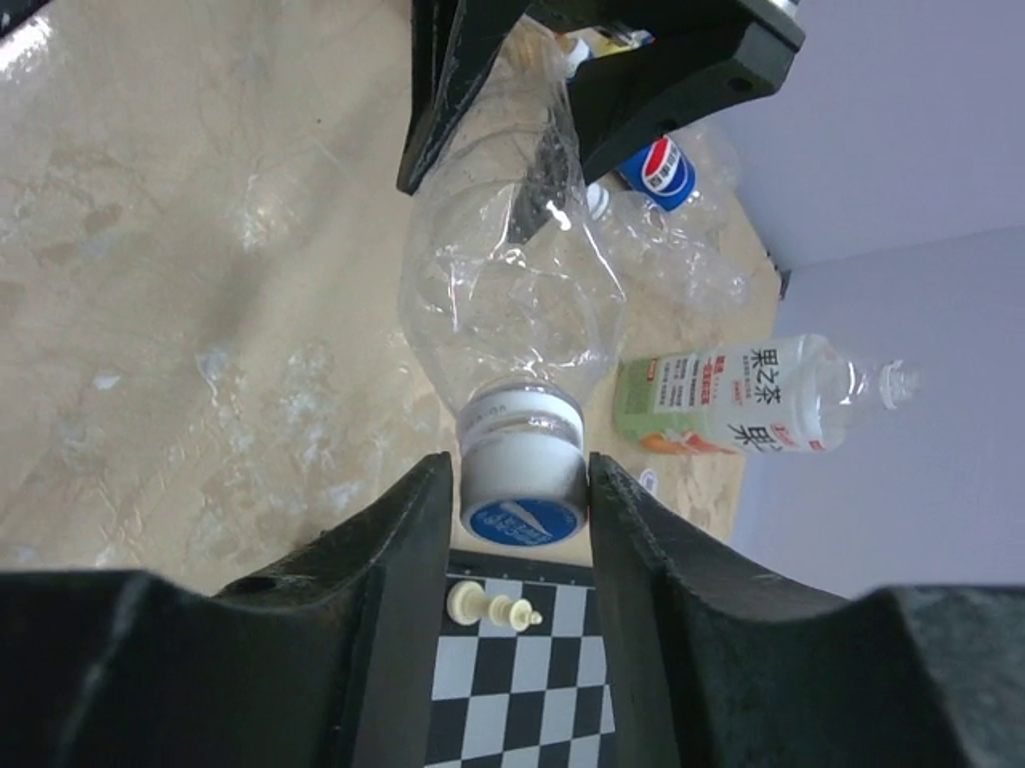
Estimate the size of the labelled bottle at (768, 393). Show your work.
Real size ~ 22.7 cm
Edges: (615, 399), (916, 389)
Apparent size = sqrt((916 - 615)**2 + (399 - 389)**2) = 301 px
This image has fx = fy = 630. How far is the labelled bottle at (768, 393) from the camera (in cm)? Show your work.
Distance = focal length * real size / apparent size = 630 * 22.7 / 301 = 47.5 cm
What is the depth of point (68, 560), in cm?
26.1
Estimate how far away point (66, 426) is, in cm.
26.4
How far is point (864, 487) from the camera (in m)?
0.686
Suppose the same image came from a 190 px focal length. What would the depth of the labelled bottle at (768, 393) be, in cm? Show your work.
Distance = focal length * real size / apparent size = 190 * 22.7 / 301 = 14.3 cm
